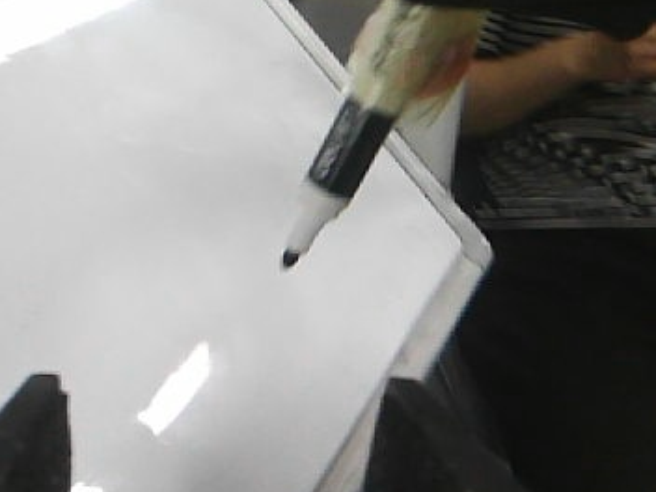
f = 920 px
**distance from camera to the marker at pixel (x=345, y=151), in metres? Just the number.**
0.23

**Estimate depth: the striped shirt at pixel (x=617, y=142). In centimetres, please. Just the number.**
104

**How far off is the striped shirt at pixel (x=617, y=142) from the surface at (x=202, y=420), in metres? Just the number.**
0.78

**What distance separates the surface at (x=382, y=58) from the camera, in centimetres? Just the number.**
22

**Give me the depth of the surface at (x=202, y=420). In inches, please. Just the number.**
15

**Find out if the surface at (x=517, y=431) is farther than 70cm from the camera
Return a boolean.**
True

